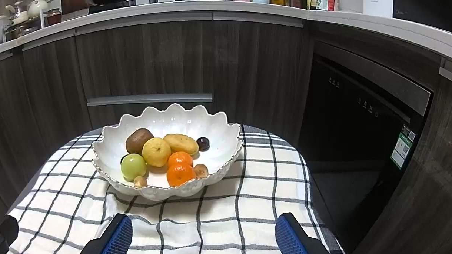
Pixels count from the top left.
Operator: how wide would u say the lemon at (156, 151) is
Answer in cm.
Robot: 5.2 centimeters wide.
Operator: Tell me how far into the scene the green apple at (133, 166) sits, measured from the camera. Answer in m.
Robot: The depth is 0.393 meters.
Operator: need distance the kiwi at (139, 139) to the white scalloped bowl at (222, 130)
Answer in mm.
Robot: Roughly 172 millimeters in a straight line.
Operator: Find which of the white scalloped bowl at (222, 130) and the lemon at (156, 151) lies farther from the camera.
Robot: Farther: the white scalloped bowl
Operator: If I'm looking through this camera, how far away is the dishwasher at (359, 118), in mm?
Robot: It's roughly 506 millimeters from the lens.
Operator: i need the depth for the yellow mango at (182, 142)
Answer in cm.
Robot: The depth is 45.3 centimeters.
